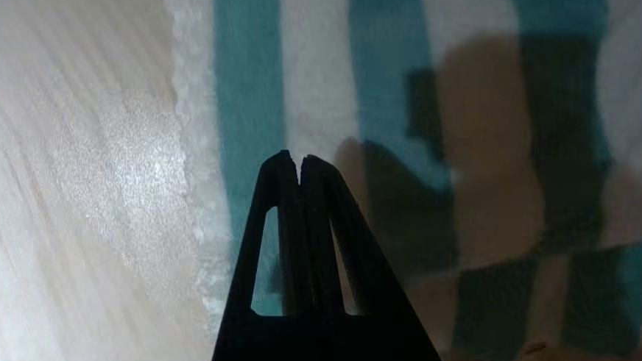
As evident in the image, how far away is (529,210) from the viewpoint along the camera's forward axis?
0.673 ft

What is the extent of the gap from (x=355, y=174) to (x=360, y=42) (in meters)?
0.055

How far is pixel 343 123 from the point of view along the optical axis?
20.1cm

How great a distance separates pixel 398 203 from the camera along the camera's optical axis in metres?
0.200

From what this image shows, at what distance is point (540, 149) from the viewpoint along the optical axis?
0.670 feet

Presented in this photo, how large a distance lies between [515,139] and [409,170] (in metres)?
0.044

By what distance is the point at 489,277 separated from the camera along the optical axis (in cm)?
21.0

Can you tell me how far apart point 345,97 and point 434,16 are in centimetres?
4.8

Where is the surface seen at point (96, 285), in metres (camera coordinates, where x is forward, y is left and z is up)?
(0.256, 0.129, -0.061)

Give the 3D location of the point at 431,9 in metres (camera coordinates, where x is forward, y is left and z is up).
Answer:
(0.199, -0.044, 0.069)

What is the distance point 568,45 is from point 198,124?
0.158 meters

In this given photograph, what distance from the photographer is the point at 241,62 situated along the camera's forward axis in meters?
0.211

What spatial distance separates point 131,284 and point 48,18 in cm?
15.6

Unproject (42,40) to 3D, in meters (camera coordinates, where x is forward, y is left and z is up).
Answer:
(0.246, 0.154, 0.078)

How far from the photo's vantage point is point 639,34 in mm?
204

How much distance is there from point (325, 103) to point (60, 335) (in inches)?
8.04

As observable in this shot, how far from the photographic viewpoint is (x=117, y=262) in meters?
0.256

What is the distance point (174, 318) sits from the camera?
0.850 ft
